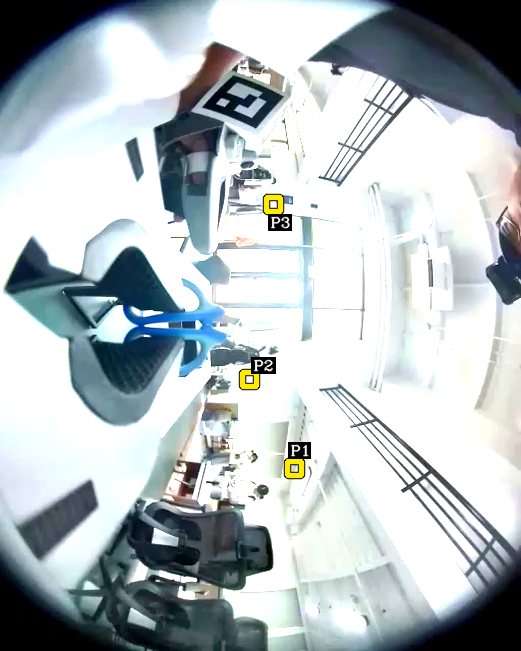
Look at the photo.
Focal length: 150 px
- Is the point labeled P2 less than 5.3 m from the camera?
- Yes
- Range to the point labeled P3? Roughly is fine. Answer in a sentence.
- The point labeled P3 is at a depth of 3.5 m.
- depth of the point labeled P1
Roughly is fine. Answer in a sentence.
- From the viewpoint of this photo, the point labeled P1 is 4.6 m away.
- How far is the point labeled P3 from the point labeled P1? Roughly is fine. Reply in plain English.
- Straight-line distance, the point labeled P3 to the point labeled P1: 8.9 m.
